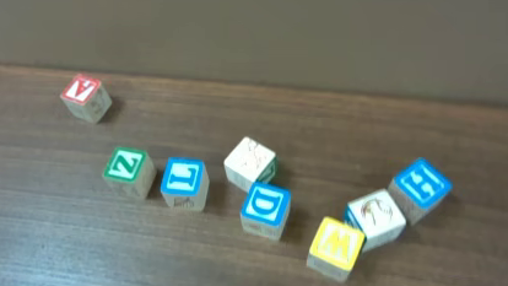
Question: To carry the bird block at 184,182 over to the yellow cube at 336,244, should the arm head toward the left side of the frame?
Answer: no

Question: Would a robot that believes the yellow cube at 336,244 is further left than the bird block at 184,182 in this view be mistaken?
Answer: yes

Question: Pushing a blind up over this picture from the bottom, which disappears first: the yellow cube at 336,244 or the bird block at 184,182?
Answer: the yellow cube

